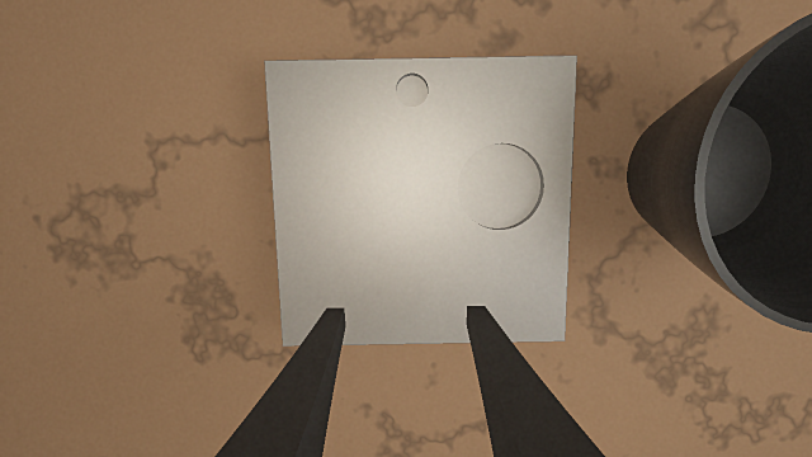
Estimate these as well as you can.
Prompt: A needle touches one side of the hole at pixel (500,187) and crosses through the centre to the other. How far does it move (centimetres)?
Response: 4 centimeters.

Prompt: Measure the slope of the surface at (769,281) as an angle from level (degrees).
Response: 75°.

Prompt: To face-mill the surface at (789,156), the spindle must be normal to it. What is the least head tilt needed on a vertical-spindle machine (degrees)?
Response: 73°.

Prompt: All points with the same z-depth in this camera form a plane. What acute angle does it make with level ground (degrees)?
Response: 8°.

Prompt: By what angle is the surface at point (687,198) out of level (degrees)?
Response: 79°.

